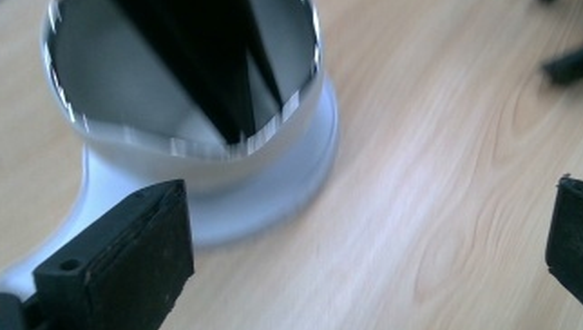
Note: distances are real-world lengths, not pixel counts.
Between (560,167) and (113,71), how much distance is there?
0.258 meters

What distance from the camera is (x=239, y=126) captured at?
0.208 metres

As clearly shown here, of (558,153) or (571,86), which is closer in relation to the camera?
(558,153)

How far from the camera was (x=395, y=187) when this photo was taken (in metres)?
0.232

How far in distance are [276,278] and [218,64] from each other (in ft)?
0.375

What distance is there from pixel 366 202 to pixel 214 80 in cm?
10.9

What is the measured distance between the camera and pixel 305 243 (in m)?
0.221

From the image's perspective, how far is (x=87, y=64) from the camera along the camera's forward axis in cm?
19.6

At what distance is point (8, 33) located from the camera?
0.374 metres

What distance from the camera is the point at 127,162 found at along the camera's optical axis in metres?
0.189

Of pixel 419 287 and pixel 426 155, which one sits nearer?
pixel 419 287

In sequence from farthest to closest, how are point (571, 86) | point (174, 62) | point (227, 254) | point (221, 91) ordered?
1. point (571, 86)
2. point (227, 254)
3. point (221, 91)
4. point (174, 62)

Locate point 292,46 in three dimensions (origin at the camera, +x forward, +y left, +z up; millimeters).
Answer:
(232, -1, 69)

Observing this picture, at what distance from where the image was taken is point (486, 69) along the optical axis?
27.0cm

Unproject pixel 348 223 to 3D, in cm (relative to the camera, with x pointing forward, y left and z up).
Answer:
(22.3, -3.3, -3.4)

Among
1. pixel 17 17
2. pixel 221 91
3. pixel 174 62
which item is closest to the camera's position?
pixel 174 62

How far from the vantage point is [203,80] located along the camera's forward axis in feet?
0.593

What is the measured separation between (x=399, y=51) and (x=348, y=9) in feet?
0.211

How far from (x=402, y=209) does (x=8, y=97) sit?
0.316 m

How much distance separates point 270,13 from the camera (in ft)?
0.782

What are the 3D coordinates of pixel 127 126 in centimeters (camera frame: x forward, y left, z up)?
(21.9, 8.7, 2.1)

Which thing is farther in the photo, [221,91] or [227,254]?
[227,254]

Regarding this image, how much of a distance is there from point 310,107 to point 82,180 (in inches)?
6.62
